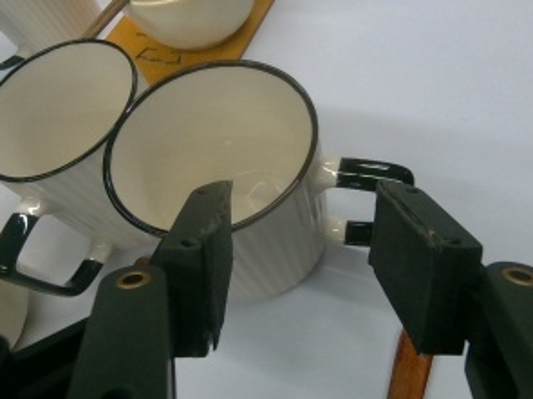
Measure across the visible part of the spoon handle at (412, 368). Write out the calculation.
True size ≈ 1.5 cm
Opposite edges: (395, 365), (428, 372)
Size in the image = √((428 - 395)² + (372 - 365)²) = 34 px
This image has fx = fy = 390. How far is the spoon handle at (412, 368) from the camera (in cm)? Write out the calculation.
Distance from the camera = focal length · true size / size in the image = 390 · 1.5 / 34 = 17.2 cm
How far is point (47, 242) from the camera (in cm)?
26.5
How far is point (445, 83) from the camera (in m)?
0.266
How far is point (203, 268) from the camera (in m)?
0.075
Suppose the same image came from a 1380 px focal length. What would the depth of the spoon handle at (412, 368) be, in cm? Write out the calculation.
Distance from the camera = focal length · true size / size in the image = 1380 · 1.5 / 34 = 60.9 cm
